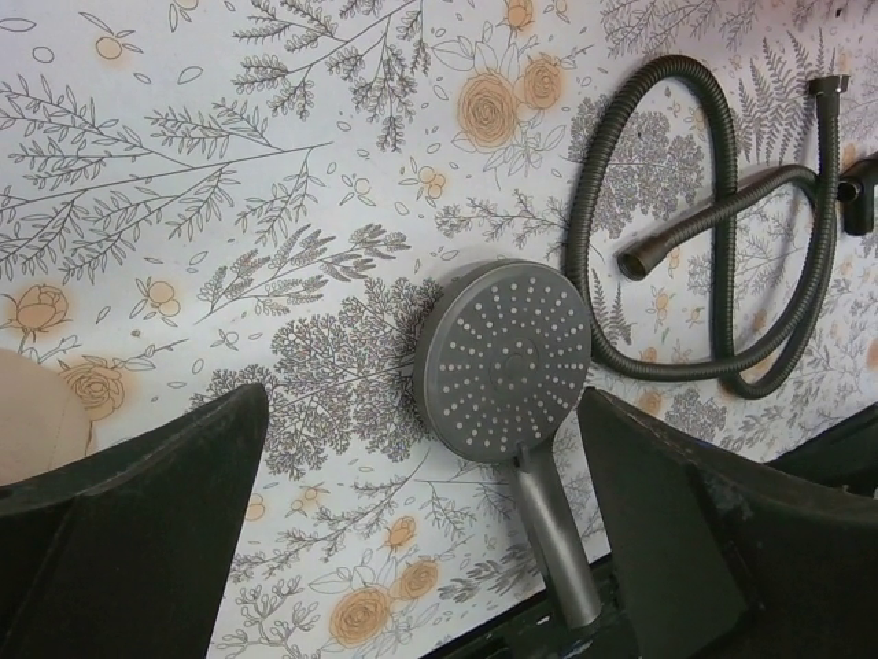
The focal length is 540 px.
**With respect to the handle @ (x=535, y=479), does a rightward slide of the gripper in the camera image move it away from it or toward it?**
Toward it

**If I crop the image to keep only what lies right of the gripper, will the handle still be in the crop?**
Yes

